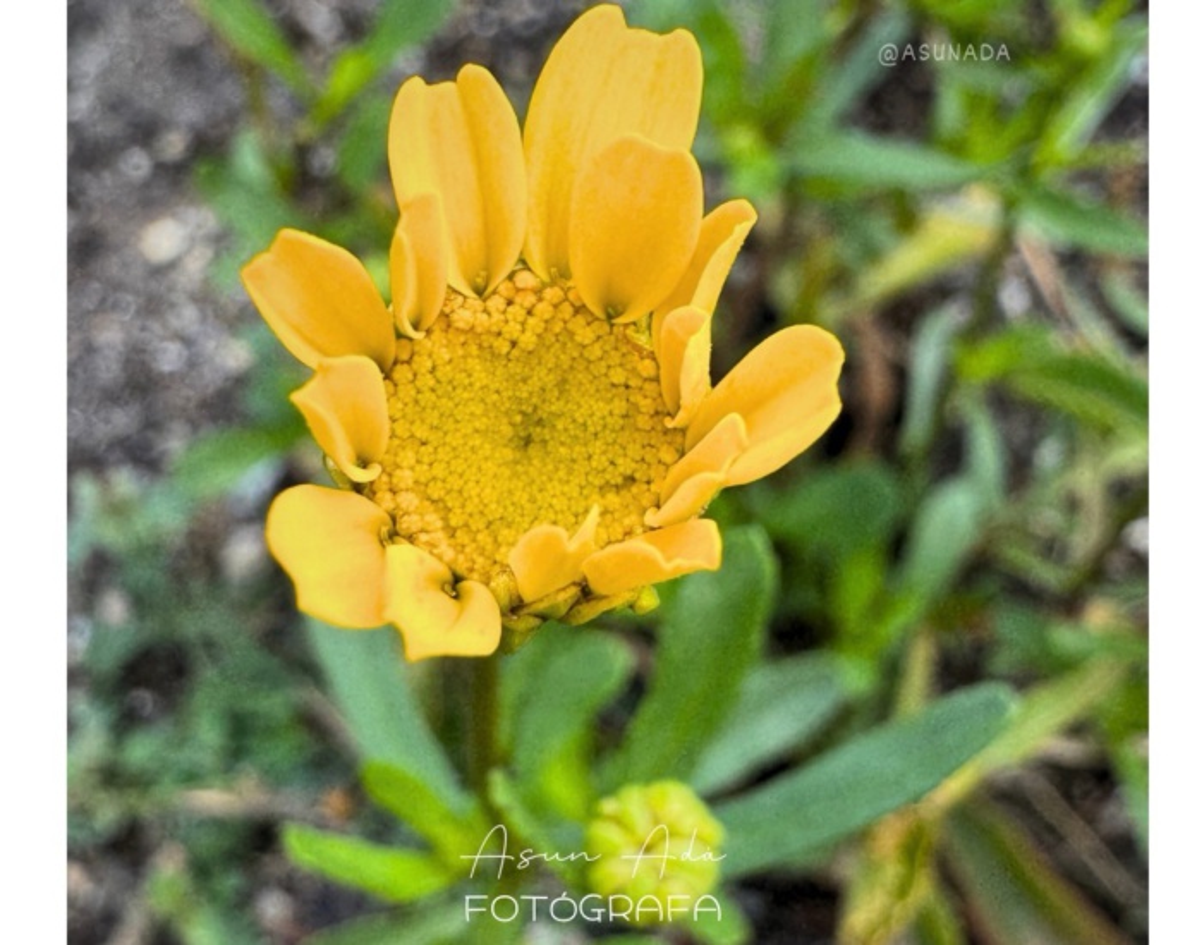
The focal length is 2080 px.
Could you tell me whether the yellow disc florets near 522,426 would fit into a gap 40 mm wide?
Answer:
yes
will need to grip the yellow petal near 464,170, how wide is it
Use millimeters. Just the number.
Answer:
8
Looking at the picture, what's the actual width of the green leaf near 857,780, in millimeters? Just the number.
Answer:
6
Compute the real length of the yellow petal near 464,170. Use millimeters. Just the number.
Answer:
12
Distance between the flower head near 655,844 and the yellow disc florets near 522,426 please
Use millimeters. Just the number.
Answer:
30
